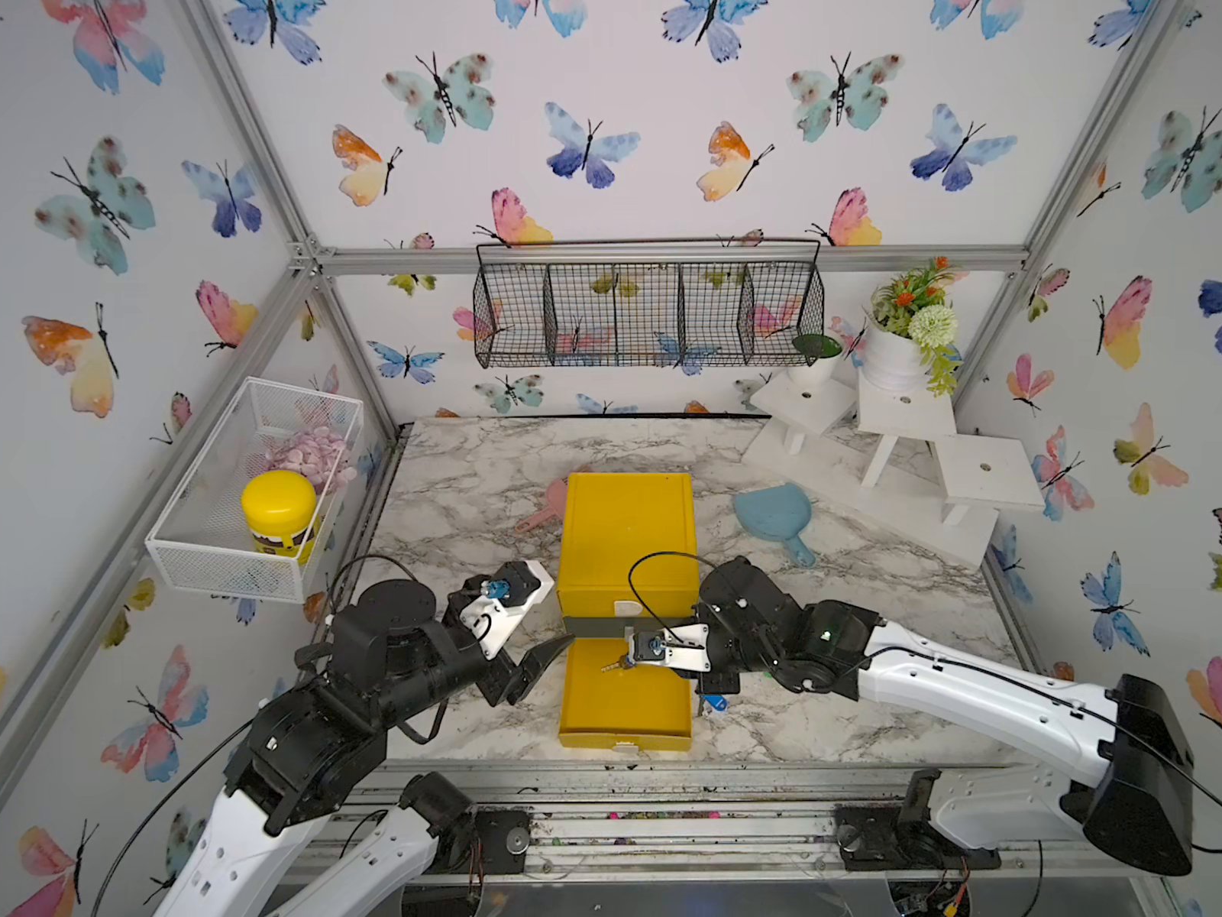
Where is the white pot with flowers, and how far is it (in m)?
(910, 341), 0.867 m
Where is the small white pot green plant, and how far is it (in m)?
(818, 354), 1.028 m
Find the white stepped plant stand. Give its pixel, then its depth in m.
(979, 475), 0.951 m
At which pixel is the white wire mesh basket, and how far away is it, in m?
(254, 516), 0.643 m
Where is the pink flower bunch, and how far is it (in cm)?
(320, 454), 70.4 cm
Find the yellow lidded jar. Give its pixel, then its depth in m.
(278, 507), 0.644 m
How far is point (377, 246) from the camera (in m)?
0.955
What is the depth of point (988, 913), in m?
0.706
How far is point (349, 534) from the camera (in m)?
1.119
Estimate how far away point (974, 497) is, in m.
0.921
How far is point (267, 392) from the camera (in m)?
0.766
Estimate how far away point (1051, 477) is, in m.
0.937
